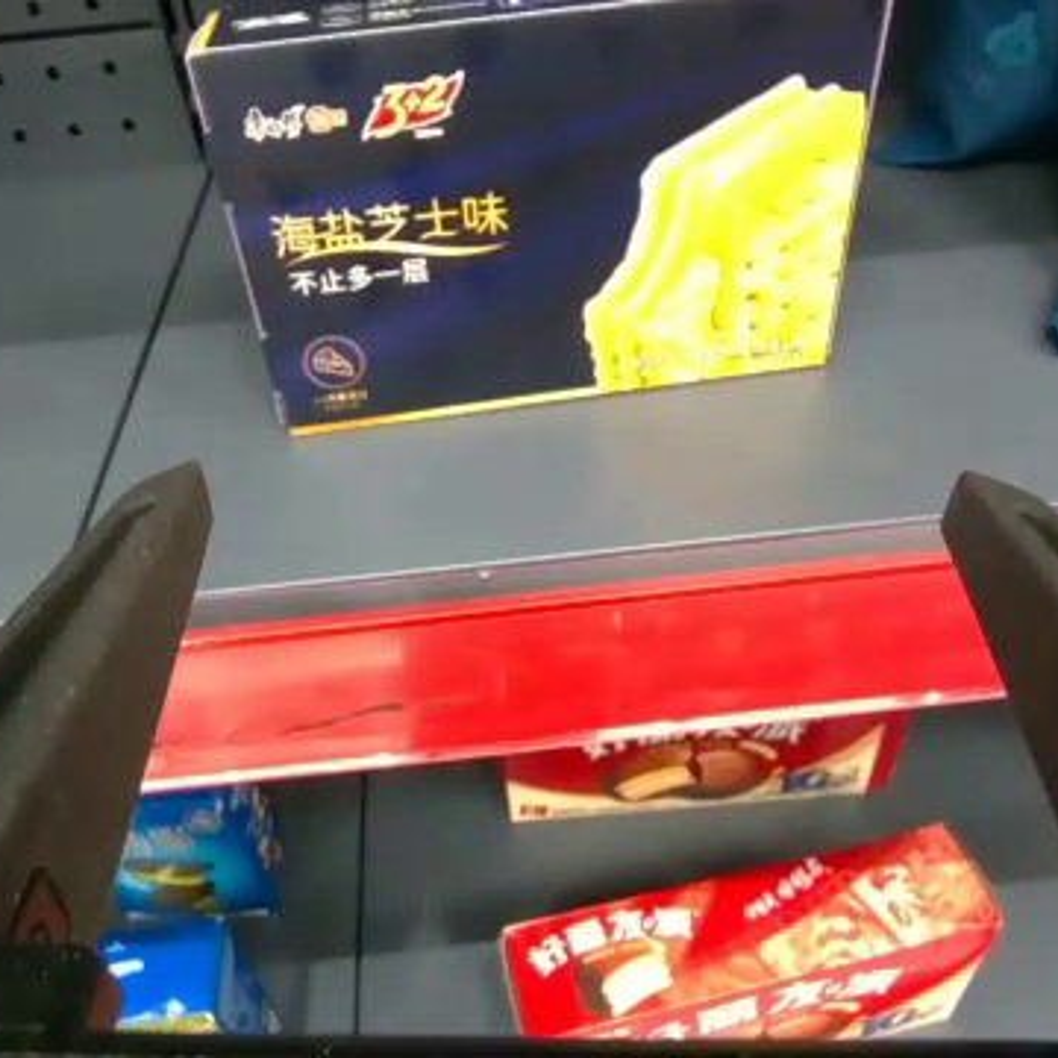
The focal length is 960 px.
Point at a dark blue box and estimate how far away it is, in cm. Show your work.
Pixel: (536, 204)
Edges: (230, 217), (853, 217)
Apparent size = 853 - 230 = 623 px
Real size ≈ 17.1 cm
Distance from the camera = focal length * real size / apparent size = 960 * 17.1 / 623 = 26.3 cm
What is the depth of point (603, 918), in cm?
49.3
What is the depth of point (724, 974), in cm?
46.5
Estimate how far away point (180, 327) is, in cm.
33.0
